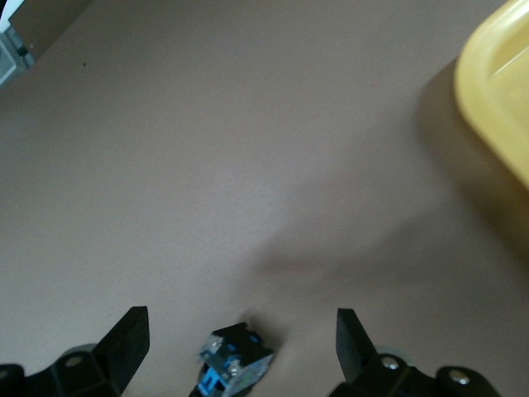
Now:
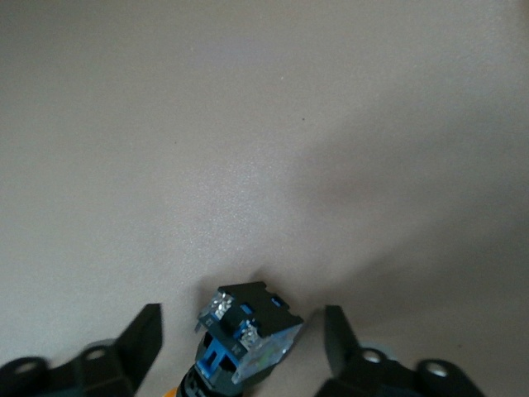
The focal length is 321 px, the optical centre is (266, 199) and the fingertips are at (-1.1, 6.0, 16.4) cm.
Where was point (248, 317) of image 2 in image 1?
[233, 353]
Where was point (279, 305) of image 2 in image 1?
[257, 341]
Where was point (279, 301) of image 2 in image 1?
[257, 337]
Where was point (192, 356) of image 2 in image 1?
[194, 380]
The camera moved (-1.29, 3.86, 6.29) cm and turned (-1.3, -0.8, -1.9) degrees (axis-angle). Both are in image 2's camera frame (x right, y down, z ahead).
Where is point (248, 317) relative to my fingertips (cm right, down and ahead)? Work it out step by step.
Match in image 1: (233, 353)
Lens distortion: small
Corrected for the turn = (233, 353) rotated by (1.3, 0.8, 1.9) degrees = (233, 343)
Shift in y = 343 - 317 = 26 px
Pixels from centre = 343 - 199 = 144 px
Depth = (focal length * move down - pixels from centre * move ahead) / shift = (321 * 3.86 - 144 * 6.29) / 26 = (1239.06 - 905.76) / 26 = 333.3 / 26 = 12.8 cm
Right of the camera = (x - centre x) * depth / focal length = (248 - 266) * 12.8 / 321 = -0.7 cm
Down from the camera = (y - centre y) * depth / focal length = (317 - 199) * 12.8 / 321 = 4.7 cm
From the fingertips = (right, down, depth) - fingertips = (-0.7, 4.7, 12.8) - (-1.1, 6.0, 16.4) = (0.4, -1.3, -3.6) cm
Is that point where the fingertips would close? maybe
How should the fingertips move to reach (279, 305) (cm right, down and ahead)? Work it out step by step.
Match in image 1: (257, 341)
Lens distortion: small
Corrected for the turn = (257, 341) rotated by (1.3, 0.8, 1.9) degrees = (257, 332)
Shift in y = 332 - 305 = 27 px
Pixels from centre = 332 - 199 = 133 px
Depth = (focal length * move down - pixels from centre * move ahead) / shift = (321 * 3.86 - 133 * 6.29) / 27 = (1239.06 - 836.57) / 27 = 402.49 / 27 = 14.9 cm
Right of the camera = (x - centre x) * depth / focal length = (279 - 266) * 14.9 / 321 = 0.6 cm
Down from the camera = (y - centre y) * depth / focal length = (305 - 199) * 14.9 / 321 = 4.9 cm
From the fingertips = (right, down, depth) - fingertips = (0.6, 4.9, 14.9) - (-1.1, 6.0, 16.4) = (1.7, -1.1, -1.5) cm
Is that point where the fingertips would close? maybe
